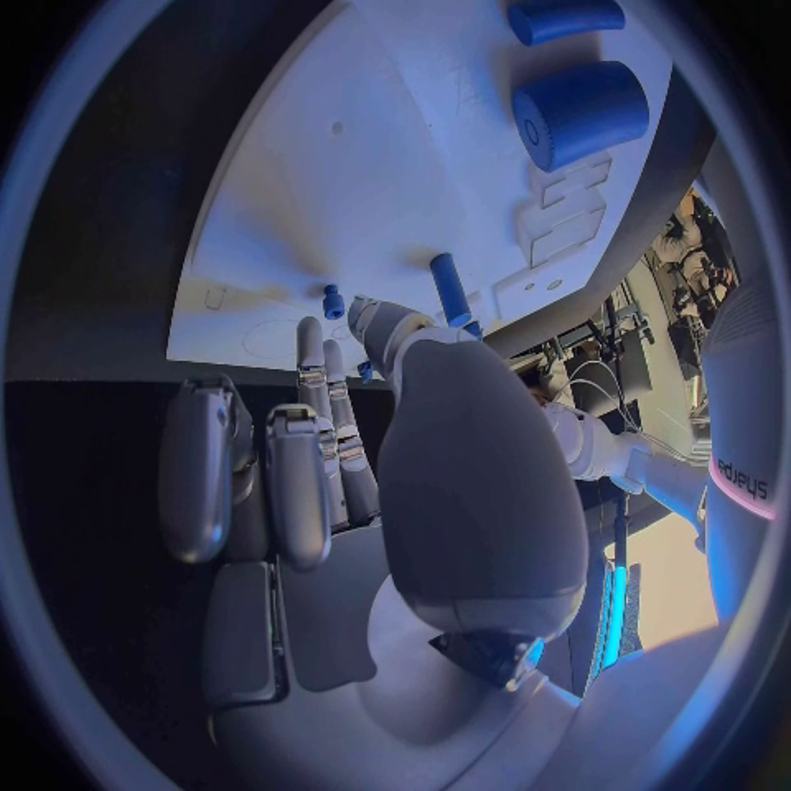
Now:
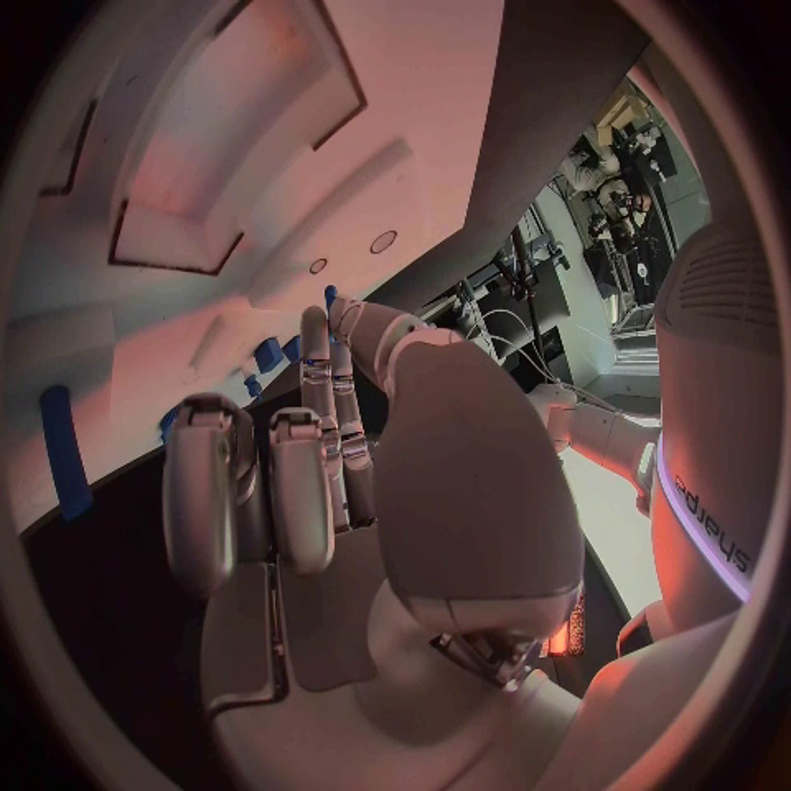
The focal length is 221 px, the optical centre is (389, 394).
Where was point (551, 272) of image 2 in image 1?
[636, 343]
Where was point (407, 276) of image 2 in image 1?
[540, 315]
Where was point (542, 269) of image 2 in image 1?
[628, 339]
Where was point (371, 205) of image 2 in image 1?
[562, 265]
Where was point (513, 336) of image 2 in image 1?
[596, 404]
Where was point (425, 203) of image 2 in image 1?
[575, 269]
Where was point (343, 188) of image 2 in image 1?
[557, 255]
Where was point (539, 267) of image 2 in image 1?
[625, 337]
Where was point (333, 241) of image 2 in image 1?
[541, 277]
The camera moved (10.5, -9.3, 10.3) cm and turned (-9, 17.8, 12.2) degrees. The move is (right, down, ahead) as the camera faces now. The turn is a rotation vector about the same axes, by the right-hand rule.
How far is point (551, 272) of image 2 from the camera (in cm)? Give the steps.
Same point in image 1: (636, 343)
Lens distortion: too large to triangulate
Estimated depth ≈ 107.7 cm
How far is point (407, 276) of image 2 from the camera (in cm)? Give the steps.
Same point in image 1: (540, 315)
Lens distortion: too large to triangulate
Estimated depth ≈ 28.3 cm
